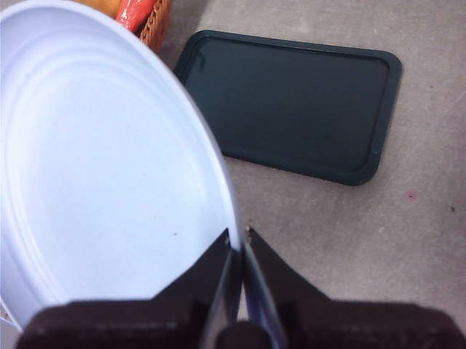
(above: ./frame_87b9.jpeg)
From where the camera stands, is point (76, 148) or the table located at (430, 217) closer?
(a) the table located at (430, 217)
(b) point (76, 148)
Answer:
b
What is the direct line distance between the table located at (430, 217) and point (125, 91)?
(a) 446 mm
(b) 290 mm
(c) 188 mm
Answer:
b
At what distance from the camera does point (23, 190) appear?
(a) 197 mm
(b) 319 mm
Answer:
a
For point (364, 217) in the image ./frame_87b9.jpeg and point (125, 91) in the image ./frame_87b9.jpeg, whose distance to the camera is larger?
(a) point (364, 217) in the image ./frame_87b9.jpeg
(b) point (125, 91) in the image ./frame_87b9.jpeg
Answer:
a
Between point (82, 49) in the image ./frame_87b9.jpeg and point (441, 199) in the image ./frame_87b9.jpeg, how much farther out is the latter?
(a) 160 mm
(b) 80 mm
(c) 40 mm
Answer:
a
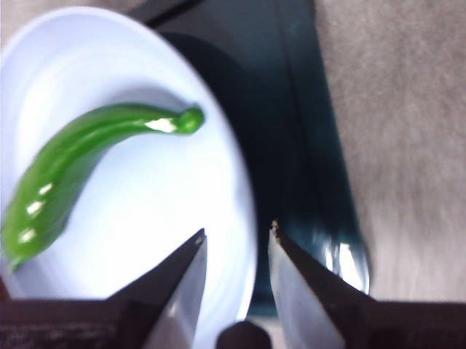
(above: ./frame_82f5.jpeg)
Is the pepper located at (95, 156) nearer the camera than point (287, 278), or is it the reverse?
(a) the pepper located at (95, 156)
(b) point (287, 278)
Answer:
b
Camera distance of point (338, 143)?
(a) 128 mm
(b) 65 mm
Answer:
a
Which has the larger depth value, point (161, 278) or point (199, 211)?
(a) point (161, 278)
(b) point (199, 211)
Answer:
b
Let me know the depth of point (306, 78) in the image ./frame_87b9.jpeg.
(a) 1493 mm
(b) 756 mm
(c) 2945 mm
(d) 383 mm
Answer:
d
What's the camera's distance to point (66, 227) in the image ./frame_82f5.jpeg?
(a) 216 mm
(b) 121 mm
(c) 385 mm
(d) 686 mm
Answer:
a
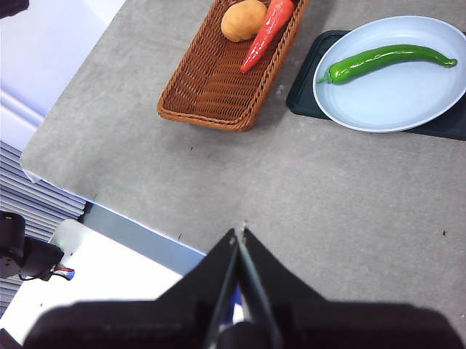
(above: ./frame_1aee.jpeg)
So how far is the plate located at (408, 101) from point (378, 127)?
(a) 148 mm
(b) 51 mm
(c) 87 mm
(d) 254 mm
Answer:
b
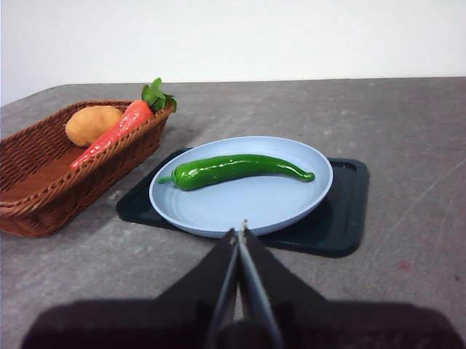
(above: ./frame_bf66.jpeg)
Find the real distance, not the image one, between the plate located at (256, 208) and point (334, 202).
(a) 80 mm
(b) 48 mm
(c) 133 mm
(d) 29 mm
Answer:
a
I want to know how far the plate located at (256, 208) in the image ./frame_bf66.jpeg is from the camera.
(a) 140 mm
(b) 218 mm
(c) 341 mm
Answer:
c
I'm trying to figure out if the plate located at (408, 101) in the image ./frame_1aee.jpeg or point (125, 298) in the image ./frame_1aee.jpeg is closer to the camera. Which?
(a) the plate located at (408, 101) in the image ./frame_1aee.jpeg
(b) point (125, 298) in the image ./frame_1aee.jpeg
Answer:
a
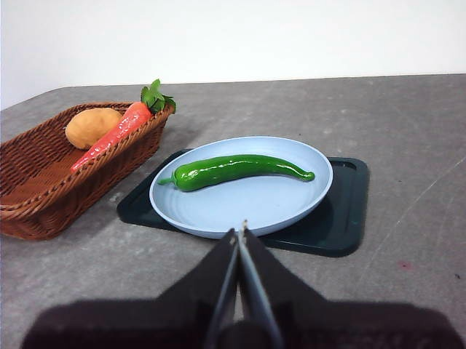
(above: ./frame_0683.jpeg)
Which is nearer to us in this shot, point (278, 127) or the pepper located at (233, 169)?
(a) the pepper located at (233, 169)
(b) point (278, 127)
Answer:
a
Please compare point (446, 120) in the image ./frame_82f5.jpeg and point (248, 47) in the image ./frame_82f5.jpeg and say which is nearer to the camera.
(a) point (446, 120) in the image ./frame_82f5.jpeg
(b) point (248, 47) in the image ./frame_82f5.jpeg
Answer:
a
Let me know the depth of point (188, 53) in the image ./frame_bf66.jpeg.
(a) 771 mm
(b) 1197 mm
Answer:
a
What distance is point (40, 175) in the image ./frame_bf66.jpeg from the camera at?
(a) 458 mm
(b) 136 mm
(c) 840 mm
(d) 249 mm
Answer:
a
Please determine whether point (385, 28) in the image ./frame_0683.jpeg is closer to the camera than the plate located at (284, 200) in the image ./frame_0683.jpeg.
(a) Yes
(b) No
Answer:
b
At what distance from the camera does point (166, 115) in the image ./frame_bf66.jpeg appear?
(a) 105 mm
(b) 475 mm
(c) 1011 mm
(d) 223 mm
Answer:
b
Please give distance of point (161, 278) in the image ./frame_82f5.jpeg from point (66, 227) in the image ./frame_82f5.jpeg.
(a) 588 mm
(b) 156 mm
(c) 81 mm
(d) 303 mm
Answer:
b
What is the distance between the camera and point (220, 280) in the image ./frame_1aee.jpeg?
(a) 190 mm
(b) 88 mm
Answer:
b
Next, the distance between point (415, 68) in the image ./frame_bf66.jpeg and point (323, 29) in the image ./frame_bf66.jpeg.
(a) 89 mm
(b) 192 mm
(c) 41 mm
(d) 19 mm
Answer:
b
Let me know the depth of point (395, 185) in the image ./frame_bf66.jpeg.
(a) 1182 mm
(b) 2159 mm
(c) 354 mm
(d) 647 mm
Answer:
c
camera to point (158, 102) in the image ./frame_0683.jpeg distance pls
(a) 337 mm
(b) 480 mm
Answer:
b
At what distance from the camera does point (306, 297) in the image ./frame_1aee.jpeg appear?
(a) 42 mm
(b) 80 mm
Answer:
b
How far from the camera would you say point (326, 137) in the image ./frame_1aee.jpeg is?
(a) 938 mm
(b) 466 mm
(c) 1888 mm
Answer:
b
